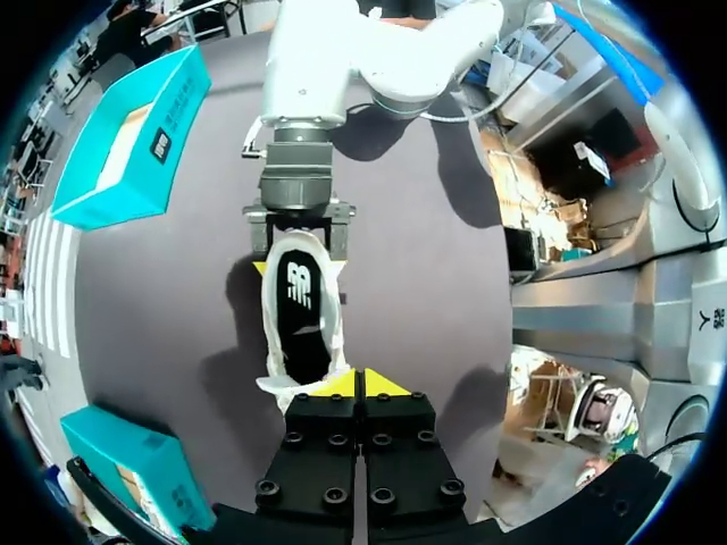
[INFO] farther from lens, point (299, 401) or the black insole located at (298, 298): the black insole located at (298, 298)
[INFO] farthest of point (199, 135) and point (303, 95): point (199, 135)
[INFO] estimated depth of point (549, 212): 1.45 meters
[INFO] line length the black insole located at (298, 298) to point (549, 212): 2.04 meters
